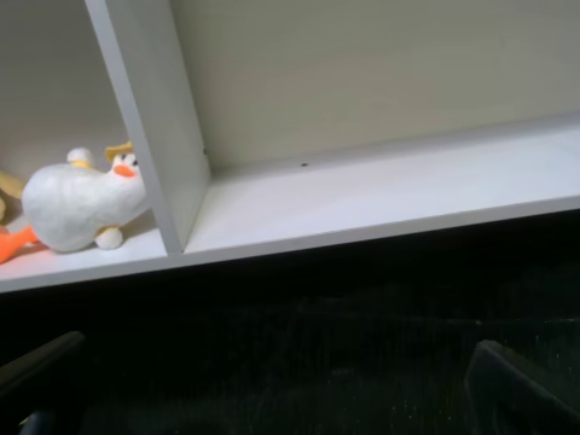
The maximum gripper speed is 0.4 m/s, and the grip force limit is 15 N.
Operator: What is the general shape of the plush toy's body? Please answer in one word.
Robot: Round
Operator: Which is further into the scene, pixel 177,87 or pixel 309,111? Answer in JSON.
Robot: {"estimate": "pixel 309,111"}
Operator: Could you work out the distance between pixel 480,404 and the shelf at pixel 404,181 (cm)? Answer in JSON.
Robot: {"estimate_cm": 30.1}
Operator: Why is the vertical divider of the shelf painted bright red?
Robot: The vertical divider is not red; it is white.
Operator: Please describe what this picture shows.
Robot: The picture shows a white shelf unit with a vertical divider, a white plush toy with orange features in the left compartment, a dark area below, and dark gripper fingers at the lower edges.
Operator: Guess how far pixel 303,180 is from the lens. Report lengths in cm. Answer in JSON.
Robot: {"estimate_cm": 41.4}
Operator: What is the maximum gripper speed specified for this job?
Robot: 0.4 m/s
Operator: How far away from the viewer does the shelf at pixel 404,181 sit (cm)? Answer in JSON.
Robot: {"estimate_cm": 37.5}
